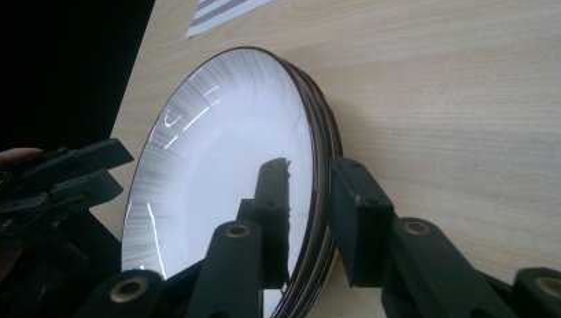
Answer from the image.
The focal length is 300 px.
Let me know the depth of the plates at 217,161. Measure in cm. Just the number.
22.8
Is it pixel 239,104 or pixel 506,161 that's closer to the camera?
pixel 506,161
how far away is pixel 365,296 from the camera in this shot
Measure in cm. Just the number.
13.8
